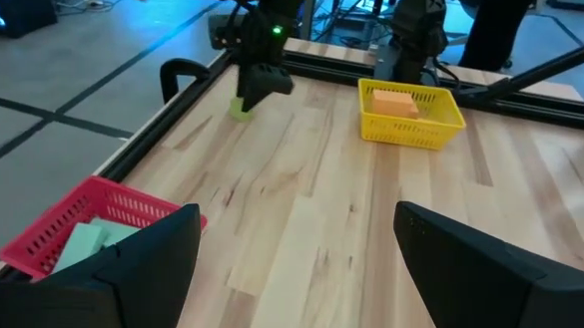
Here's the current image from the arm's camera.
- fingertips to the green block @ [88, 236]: 0.298 meters
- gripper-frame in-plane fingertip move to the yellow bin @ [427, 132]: right 0.229 meters; down 0.068 meters
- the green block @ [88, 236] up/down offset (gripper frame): down 0.129 meters
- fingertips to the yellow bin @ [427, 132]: 0.445 meters
